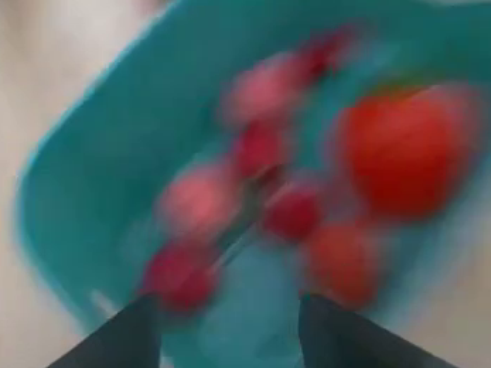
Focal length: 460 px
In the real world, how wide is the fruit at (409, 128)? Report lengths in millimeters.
41 millimeters.

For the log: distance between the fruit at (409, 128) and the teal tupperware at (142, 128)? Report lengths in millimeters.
87 millimeters.

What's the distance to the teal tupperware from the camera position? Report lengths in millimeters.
159 millimeters.

